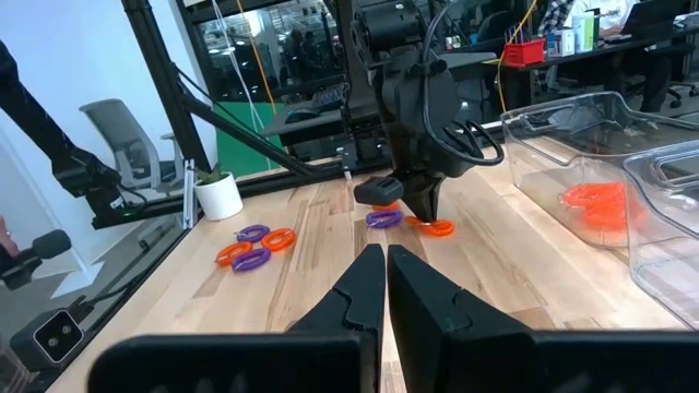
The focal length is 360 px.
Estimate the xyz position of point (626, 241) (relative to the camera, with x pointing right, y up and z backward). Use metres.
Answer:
(0.280, -0.045, -0.362)

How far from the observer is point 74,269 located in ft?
8.45

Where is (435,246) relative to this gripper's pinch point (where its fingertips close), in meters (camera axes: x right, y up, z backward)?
(0.090, -0.041, -0.326)

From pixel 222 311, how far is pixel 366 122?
0.45 m

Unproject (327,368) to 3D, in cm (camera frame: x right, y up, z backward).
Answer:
(-0.3, -1.7, -3.6)

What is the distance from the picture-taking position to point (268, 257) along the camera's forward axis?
500mm

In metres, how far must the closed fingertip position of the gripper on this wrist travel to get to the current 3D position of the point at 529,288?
0.28

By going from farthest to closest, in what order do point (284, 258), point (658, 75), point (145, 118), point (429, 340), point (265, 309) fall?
point (145, 118) → point (658, 75) → point (284, 258) → point (265, 309) → point (429, 340)

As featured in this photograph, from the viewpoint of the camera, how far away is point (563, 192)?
1.410 ft

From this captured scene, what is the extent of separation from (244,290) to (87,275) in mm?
2664

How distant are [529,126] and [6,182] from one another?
3.08 metres

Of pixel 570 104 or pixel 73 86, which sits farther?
pixel 73 86

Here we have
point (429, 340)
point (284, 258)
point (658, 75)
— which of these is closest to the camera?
point (429, 340)

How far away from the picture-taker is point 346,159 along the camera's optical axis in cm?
77.6

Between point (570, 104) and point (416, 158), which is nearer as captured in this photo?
point (416, 158)

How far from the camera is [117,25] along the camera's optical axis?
2895mm

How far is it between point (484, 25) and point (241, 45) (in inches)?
84.11

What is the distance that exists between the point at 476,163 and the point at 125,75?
11.131 ft

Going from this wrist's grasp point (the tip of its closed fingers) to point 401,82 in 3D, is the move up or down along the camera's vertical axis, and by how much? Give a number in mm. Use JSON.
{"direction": "up", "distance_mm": 126}

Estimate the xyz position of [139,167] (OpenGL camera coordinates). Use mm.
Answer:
(-1481, 209, -2445)

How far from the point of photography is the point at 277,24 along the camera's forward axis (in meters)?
3.28

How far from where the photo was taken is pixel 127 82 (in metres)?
2.93

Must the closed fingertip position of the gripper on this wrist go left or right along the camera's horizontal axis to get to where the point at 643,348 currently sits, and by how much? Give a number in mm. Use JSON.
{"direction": "right", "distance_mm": 19}

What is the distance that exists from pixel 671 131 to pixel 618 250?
0.616 ft

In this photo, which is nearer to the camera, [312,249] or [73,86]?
[312,249]

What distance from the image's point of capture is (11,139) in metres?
2.24

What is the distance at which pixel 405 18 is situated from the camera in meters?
0.37
